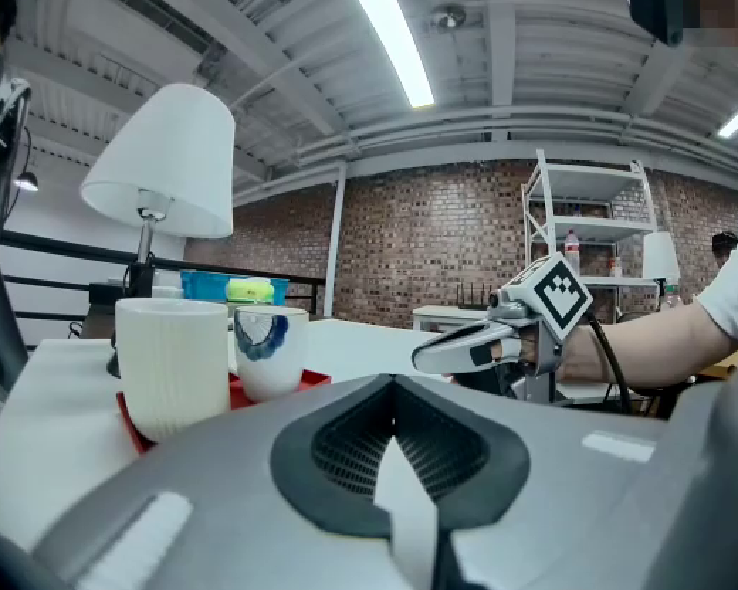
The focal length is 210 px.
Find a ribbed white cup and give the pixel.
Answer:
(173,366)

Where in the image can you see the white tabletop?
(21,448)

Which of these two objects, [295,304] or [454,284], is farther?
[295,304]

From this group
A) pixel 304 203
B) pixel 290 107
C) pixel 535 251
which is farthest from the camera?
pixel 304 203

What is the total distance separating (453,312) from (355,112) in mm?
2557

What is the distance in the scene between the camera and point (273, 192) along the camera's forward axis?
3282 millimetres

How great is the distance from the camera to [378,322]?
242.8cm

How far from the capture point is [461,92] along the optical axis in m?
1.541

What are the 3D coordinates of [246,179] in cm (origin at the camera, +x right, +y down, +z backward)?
(-248.9, -221.9, -362.3)

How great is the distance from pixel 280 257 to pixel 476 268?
2707 mm

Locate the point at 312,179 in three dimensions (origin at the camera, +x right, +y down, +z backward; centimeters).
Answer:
(-86.4, -169.8, -288.2)

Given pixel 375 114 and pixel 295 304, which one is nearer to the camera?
pixel 375 114

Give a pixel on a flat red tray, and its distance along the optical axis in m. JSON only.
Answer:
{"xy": [312, 380], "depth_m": 0.263}

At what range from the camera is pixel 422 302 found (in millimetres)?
2222

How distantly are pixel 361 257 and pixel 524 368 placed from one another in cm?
241.8

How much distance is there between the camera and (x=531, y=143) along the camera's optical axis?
164.9 centimetres

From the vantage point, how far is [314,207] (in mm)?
2883

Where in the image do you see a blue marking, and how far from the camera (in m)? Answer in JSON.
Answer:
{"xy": [270, 352], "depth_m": 0.195}

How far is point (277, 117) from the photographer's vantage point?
2.132 metres

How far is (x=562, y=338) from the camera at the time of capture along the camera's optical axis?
15.2 centimetres

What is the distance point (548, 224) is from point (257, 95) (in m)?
3.213
